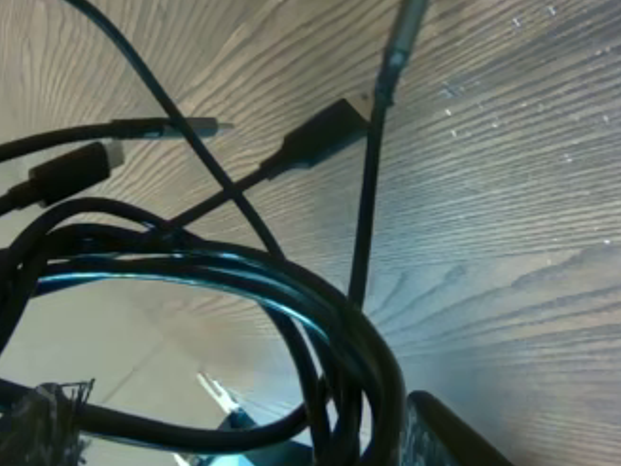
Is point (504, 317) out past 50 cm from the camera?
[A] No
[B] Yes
A
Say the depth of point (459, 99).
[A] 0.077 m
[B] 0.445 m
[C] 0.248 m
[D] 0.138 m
C
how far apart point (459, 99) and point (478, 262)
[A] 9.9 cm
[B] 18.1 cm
A
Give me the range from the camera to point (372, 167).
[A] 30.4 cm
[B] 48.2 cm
A
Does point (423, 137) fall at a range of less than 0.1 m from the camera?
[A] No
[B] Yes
A
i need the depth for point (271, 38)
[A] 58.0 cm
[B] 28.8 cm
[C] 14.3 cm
B
